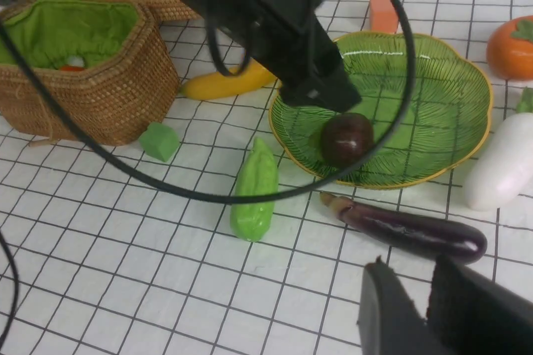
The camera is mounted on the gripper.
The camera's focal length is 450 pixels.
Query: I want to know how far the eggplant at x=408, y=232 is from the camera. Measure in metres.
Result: about 0.441 metres
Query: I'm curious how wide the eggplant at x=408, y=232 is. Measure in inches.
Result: about 1.4 inches
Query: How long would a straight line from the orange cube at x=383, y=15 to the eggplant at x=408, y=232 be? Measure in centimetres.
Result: about 33.7 centimetres
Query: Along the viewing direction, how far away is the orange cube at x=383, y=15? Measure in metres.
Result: about 0.624 metres
